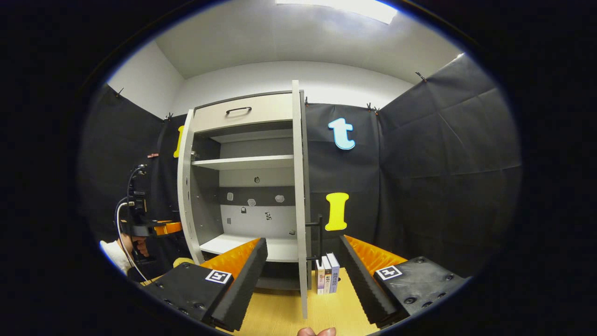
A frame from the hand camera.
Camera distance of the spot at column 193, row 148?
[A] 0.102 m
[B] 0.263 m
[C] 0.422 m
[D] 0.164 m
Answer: [C] 0.422 m
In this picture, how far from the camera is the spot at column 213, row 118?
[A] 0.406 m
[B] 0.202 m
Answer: [A] 0.406 m
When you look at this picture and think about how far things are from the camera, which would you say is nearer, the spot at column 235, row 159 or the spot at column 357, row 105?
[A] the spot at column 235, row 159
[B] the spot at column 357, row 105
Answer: [A] the spot at column 235, row 159
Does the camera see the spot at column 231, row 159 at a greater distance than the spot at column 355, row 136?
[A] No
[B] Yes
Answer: [A] No
